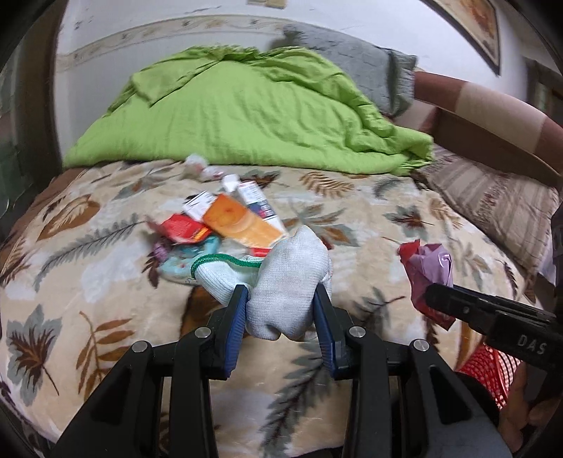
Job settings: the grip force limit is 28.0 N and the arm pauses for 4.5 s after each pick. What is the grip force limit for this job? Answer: 28.0 N
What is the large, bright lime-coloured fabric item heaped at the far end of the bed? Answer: a quilt or blanket
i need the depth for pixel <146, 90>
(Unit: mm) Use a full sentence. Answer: In camera coordinates, pixel <146, 90> has a depth of 462 millimeters.
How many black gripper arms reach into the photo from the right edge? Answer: one
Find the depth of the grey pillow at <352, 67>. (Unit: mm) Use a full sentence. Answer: Measured from the camera, the grey pillow at <352, 67> is 687 millimeters away.
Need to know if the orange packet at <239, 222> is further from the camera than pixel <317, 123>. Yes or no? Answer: no
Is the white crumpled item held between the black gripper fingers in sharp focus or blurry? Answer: blurry
